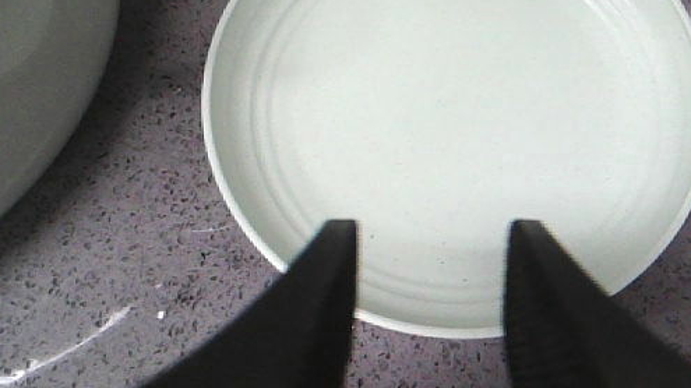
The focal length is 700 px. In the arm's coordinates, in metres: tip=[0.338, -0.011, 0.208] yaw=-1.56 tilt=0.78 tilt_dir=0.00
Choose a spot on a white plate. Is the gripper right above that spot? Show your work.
White plate: pixel (452, 60)
Where the gripper would land: (422, 339)
Offset right in the image ~ 0.011 m
Offset up in the image ~ 0.117 m
Image right, in the arm's axes = (cos(yaw), sin(yaw)) = (cos(-1.56), sin(-1.56)) = (0.011, -1.000)
Image up, in the arm's axes = (-sin(yaw), cos(yaw)) = (1.000, 0.011)
Move = offset right * image right + offset up * image up = 0.011 * (0.011, -1.000) + 0.117 * (1.000, 0.011) = (0.117, -0.010) m
Target = tip + move = (0.338, -0.011) + (0.117, -0.010) = (0.455, -0.021) m
Length of the move = sqrt(0.117**2 + (-0.010)**2) = 0.117 m
Lined up (within 0.02 m)? 0.117 >= 0.02, so no
